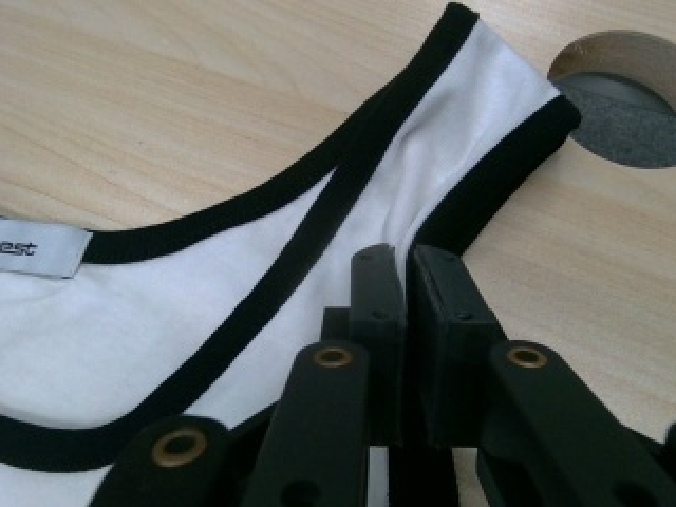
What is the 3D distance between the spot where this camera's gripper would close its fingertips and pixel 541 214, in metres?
0.045

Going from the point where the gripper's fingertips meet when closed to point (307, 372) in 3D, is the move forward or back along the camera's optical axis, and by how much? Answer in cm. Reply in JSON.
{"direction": "back", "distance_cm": 4.6}

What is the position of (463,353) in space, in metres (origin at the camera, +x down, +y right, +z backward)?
(0.016, 0.021, -0.074)

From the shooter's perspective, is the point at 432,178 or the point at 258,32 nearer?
the point at 432,178

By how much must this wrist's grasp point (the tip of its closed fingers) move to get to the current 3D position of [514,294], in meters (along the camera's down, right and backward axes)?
(0.004, 0.031, -0.002)

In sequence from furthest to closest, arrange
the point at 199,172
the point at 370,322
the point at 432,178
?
the point at 199,172, the point at 432,178, the point at 370,322

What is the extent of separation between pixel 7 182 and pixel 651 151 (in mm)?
192

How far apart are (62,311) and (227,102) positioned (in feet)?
0.246

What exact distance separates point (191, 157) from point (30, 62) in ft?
0.231

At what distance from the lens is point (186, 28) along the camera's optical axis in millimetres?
155

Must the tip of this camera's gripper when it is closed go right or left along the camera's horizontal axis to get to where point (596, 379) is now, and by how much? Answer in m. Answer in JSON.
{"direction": "right", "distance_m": 0.047}

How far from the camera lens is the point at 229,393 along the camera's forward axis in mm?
105

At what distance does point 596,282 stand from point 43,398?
140 millimetres

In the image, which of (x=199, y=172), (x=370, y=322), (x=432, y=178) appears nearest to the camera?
(x=370, y=322)

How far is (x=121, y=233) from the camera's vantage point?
0.128 metres

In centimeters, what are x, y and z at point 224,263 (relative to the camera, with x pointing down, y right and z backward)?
(0.2, -3.0, -12.3)

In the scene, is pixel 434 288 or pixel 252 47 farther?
pixel 252 47

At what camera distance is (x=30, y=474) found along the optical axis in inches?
4.25

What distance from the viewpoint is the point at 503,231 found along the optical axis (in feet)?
0.393

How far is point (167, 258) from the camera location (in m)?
0.125

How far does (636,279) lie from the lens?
113 millimetres

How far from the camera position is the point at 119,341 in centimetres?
11.8

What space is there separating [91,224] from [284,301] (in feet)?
0.199

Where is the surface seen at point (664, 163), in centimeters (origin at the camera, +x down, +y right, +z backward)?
(-2.6, 9.5, -12.9)

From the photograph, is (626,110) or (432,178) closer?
(432,178)

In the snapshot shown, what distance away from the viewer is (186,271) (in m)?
0.123

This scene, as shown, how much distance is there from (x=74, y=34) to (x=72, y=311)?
98mm
